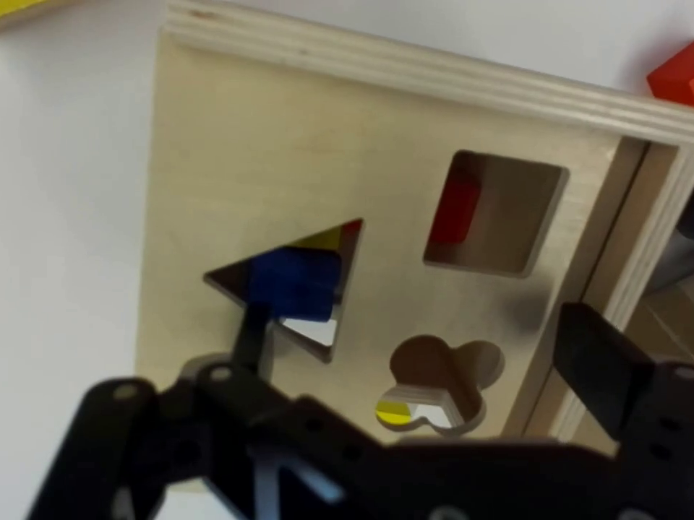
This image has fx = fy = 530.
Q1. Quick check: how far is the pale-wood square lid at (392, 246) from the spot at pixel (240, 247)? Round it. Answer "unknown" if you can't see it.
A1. 4cm

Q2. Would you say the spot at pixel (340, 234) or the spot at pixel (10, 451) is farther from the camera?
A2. The spot at pixel (10, 451)

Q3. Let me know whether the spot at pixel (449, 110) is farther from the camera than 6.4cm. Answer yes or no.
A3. Yes

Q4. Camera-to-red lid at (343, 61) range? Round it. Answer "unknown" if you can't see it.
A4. unknown

